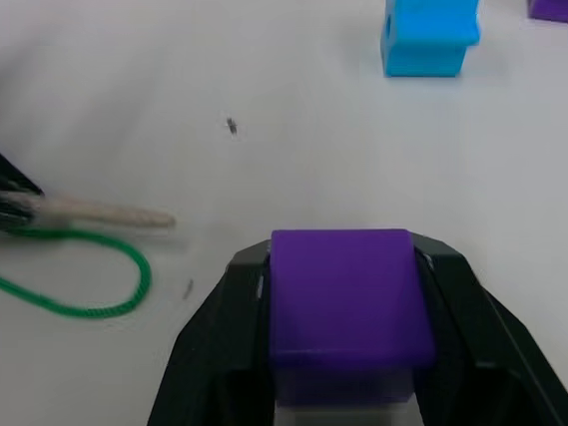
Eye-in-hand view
What depth does the camera see the purple block near (344, 299) at?
Answer:
7.2cm
What depth does the camera see the surface at (153, 281) at?
Answer:
11.7cm
What depth does the camera see the surface at (416, 41) at?
Answer:
15.0cm
What depth does the camera see the surface at (496, 235) at?
Answer:
12.1cm
What depth does the camera see the surface at (251, 176) at?
Answer:
14.1cm
What depth does the camera see the surface at (349, 85) at?
Answer:
17.1cm
